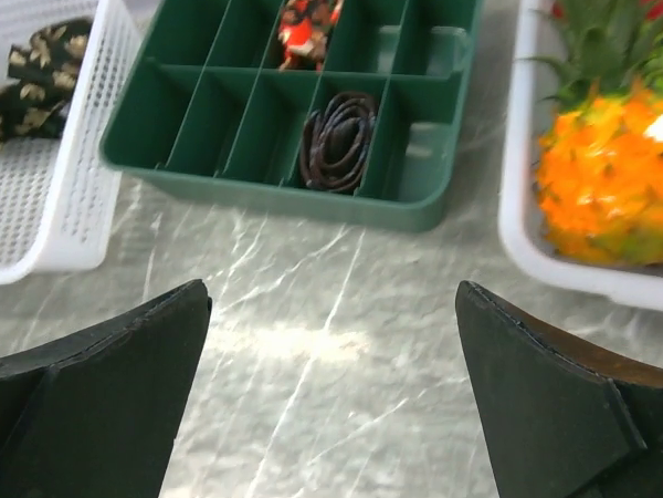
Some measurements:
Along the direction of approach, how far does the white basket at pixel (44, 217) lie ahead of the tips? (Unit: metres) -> about 0.148 m
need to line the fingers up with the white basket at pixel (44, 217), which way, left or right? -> left
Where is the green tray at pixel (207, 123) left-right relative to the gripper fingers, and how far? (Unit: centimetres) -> left 13.2 cm
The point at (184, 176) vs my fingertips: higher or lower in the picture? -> higher
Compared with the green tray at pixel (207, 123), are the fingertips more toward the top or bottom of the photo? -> bottom
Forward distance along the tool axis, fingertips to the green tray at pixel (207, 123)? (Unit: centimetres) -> about 27.0 cm
